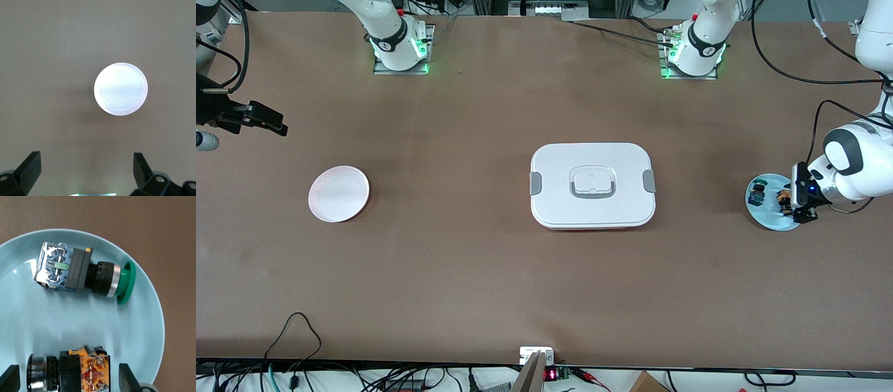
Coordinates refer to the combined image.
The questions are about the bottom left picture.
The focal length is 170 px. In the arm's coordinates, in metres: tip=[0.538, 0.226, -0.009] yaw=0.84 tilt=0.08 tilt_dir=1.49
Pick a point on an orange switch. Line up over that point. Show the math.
Orange switch: at (70, 376)
Where the gripper would land: (70, 367)
Offset right in the picture: about 0.000 m
Offset up in the picture: about 0.006 m, after correcting for the viewing angle (in raw pixels, the point is below the landing spot)
Picture right, in the arm's axes = (cos(yaw), sin(yaw)) = (cos(0.84), sin(0.84)) = (0.667, 0.745)
Picture up, in the arm's axes = (-sin(yaw), cos(yaw)) = (-0.745, 0.667)
Move = offset right * picture right + offset up * picture up = 0.000 * (0.667, 0.745) + 0.006 * (-0.745, 0.667) = (-0.004, 0.004) m
Goal = tip + move = (0.538, 0.226) + (-0.004, 0.004) = (0.534, 0.230) m
Distance to move = sqrt((-0.004)^2 + 0.004^2) = 0.006 m
Lined up already (within 0.02 m)? 0.006 < 0.02, so yes
